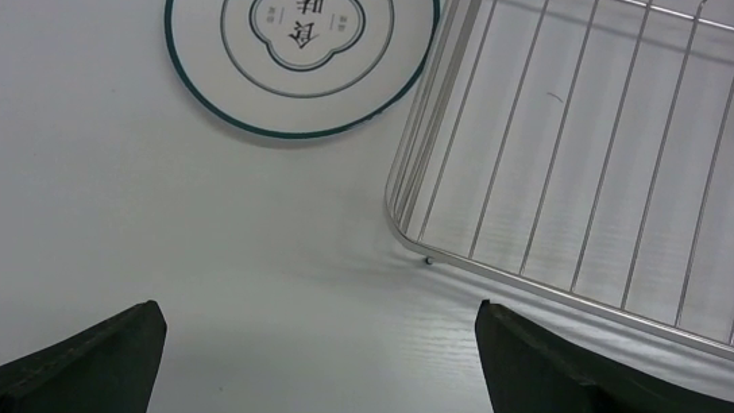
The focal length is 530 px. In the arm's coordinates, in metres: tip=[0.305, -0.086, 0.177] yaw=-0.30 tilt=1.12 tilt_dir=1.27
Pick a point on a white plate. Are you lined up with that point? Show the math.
White plate: at (301, 26)
Going straight down, the gripper lands at: (332, 352)
Offset right in the image ≈ -0.019 m
Offset up in the image ≈ 0.217 m
Image right, in the arm's axes = (cos(yaw), sin(yaw)) = (cos(-0.30), sin(-0.30)) = (0.955, -0.296)
Image up, in the arm's axes = (-sin(yaw), cos(yaw)) = (0.296, 0.955)
Move = offset right × image right + offset up × image up = -0.019 × (0.955, -0.296) + 0.217 × (0.296, 0.955) = (0.046, 0.213) m
Goal = tip + move = (0.305, -0.086) + (0.046, 0.213) = (0.351, 0.127) m
Distance to move = √(0.046² + 0.213²) = 0.218 m
Lined up (within 0.02 m)? 0.218 ≥ 0.02, so no
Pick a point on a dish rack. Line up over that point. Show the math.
Dish rack: at (580, 165)
Going straight down, the gripper lands at: (332, 352)
Offset right in the image ≈ 0.158 m
Offset up in the image ≈ 0.114 m
Image right, in the arm's axes = (cos(yaw), sin(yaw)) = (cos(-0.30), sin(-0.30)) = (0.955, -0.296)
Image up, in the arm's axes = (-sin(yaw), cos(yaw)) = (0.296, 0.955)
Move = offset right × image right + offset up × image up = 0.158 × (0.955, -0.296) + 0.114 × (0.296, 0.955) = (0.185, 0.062) m
Goal = tip + move = (0.305, -0.086) + (0.185, 0.062) = (0.490, -0.024) m
Distance to move = √(0.185² + 0.062²) = 0.195 m
Already lined up (within 0.02 m)? 0.195 ≥ 0.02, so no
